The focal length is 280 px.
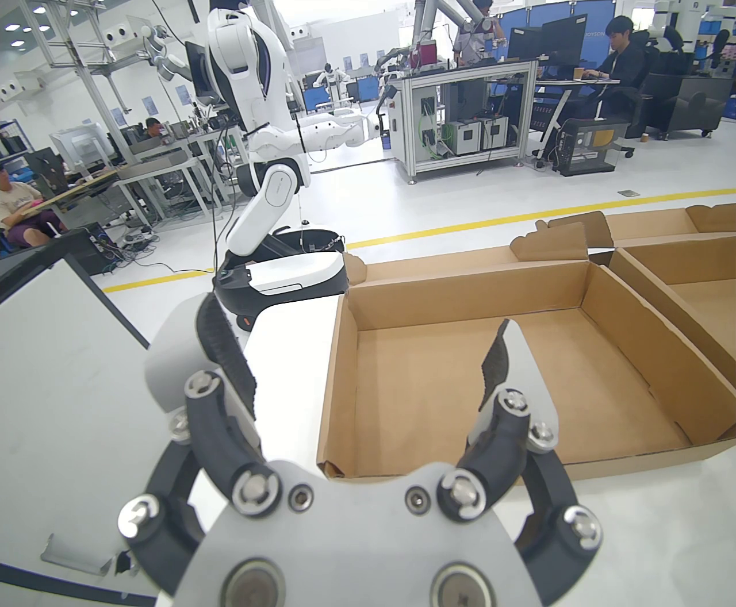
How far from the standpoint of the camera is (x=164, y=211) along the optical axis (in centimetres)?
364.3

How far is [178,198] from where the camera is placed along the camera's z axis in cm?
372.1

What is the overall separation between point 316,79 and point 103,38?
3.026 metres

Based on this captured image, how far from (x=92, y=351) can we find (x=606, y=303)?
2.328 ft

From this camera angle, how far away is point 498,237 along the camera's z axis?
192.3cm

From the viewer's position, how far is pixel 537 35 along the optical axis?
2.277 metres

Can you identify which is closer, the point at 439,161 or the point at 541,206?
the point at 541,206

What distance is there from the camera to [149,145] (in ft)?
10.232

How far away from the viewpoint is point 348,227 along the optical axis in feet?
7.883

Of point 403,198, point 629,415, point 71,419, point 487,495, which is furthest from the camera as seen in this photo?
point 403,198

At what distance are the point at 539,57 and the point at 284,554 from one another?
3.489 meters

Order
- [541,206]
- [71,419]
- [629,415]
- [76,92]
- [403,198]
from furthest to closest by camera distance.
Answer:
[76,92]
[403,198]
[541,206]
[71,419]
[629,415]

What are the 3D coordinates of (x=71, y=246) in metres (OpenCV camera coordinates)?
(-2.802, -0.593, 2.501)

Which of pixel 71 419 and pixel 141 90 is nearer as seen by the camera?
pixel 71 419

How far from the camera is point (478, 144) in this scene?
280.0cm

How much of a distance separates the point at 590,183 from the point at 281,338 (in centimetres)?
309.8

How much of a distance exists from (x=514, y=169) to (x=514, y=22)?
1932mm

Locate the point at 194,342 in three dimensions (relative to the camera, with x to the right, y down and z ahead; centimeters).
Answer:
(-4.9, 1.1, 8.1)

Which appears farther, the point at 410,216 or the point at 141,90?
the point at 141,90

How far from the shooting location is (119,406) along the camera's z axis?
1.406 ft

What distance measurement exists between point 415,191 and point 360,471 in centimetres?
286.9

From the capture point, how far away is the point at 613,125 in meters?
2.254

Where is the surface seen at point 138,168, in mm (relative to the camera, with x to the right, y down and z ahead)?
(-2477, -1557, 2943)
